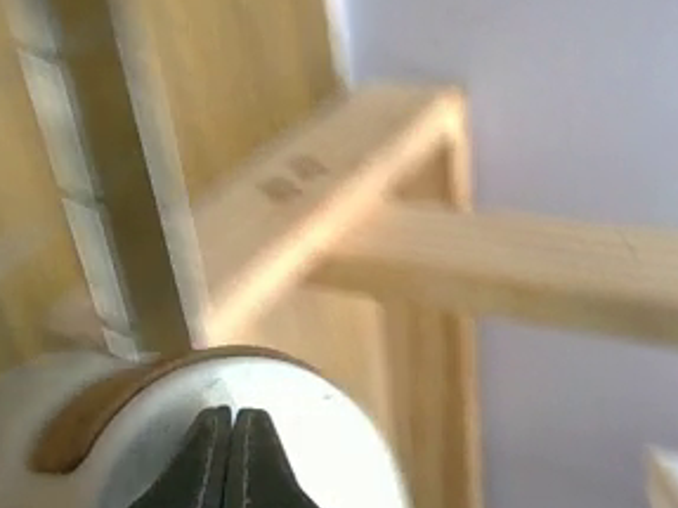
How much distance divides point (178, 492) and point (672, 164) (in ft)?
1.182

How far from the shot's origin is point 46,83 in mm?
271

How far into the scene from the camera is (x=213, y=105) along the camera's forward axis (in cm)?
35.4

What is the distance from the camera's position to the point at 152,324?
0.250m

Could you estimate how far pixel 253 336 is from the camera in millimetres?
390

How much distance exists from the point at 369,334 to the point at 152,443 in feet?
1.183

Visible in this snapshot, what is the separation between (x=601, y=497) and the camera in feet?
1.742

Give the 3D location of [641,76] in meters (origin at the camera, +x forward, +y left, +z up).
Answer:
(0.404, -0.126, 0.074)

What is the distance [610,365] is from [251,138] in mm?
229

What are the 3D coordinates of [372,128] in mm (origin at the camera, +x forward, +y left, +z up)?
(400, -13, 53)

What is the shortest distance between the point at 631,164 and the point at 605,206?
0.025 metres

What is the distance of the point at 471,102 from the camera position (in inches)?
17.37

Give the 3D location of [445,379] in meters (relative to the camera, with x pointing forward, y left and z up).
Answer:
(0.509, -0.057, -0.069)

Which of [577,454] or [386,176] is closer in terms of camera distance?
[386,176]

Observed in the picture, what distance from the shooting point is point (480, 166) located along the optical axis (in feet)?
1.496

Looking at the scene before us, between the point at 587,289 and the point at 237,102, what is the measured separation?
0.505ft

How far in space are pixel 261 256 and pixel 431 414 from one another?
0.248m

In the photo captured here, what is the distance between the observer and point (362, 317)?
1.586 ft

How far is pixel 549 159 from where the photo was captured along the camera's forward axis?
0.441 metres
